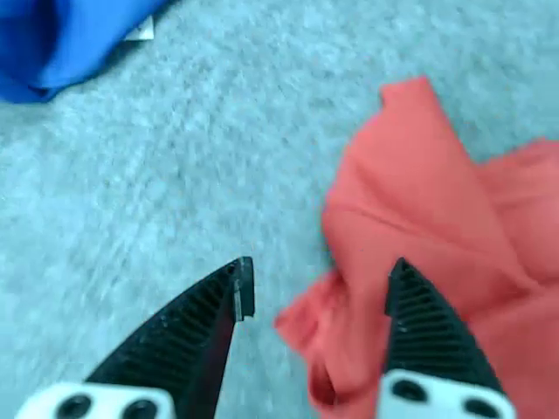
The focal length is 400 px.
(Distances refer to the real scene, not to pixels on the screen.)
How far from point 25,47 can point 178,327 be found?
0.139 meters

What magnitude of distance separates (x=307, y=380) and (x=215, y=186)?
102mm

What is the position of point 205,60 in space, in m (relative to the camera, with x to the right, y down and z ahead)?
(-0.029, -0.065, 0.181)

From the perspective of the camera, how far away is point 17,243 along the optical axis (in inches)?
7.37

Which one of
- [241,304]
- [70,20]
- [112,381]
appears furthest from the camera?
[70,20]

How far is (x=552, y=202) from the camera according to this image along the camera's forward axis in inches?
7.19

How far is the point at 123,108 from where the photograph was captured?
0.182 meters

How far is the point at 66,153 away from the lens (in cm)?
18.3

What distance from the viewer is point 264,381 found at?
199 mm

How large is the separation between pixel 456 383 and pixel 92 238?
0.164 meters

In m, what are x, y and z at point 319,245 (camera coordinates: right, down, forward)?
(0.024, 0.020, 0.194)

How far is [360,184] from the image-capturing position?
0.186m

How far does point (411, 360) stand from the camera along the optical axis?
87mm

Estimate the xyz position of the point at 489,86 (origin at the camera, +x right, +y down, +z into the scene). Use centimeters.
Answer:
(10.4, -5.6, 18.9)

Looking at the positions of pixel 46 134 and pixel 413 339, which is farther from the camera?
pixel 46 134

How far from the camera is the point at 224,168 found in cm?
18.7

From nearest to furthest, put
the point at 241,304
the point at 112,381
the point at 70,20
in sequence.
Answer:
the point at 112,381 < the point at 241,304 < the point at 70,20

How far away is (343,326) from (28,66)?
0.177 meters

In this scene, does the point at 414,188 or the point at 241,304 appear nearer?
the point at 241,304

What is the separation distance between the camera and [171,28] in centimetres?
17.9

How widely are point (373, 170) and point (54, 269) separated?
0.157m

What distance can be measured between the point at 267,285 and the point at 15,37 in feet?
0.493

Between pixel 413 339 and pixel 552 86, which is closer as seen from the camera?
pixel 413 339
